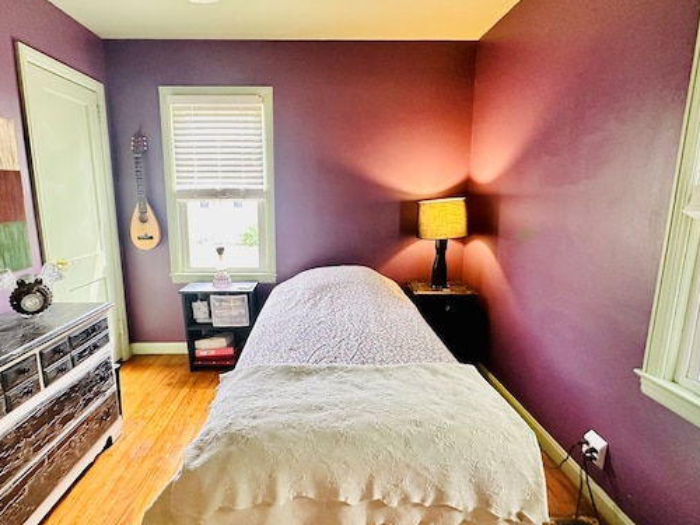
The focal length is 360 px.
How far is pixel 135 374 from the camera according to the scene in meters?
2.69

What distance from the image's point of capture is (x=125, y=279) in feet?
9.43

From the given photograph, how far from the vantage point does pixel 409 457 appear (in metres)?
1.03

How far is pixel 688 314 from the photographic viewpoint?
53.1 inches

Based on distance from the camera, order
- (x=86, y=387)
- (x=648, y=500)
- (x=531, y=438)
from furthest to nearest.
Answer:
(x=86, y=387) → (x=648, y=500) → (x=531, y=438)

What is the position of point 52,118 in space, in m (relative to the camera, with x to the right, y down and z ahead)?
(-1.83, -0.89, 2.07)

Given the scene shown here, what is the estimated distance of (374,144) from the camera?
2838 mm

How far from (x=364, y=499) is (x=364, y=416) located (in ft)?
0.68

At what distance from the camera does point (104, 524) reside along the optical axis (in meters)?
1.48

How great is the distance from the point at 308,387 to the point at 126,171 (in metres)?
2.45

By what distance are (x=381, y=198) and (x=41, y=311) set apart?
2270 millimetres

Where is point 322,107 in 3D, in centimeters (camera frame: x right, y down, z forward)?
(-22, -119, 274)

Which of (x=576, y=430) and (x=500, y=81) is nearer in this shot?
(x=576, y=430)

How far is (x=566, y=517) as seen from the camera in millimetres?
1660

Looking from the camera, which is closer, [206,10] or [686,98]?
[686,98]

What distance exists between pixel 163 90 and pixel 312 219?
1.49 m

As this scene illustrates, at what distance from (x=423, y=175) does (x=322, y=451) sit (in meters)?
2.35

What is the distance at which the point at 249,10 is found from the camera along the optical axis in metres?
2.19

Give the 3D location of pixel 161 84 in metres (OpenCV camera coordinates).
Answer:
(-1.44, -1.35, 2.62)

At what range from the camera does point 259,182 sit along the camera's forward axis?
282 cm

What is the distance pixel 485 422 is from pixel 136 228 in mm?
2756

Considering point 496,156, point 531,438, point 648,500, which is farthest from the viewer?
point 496,156
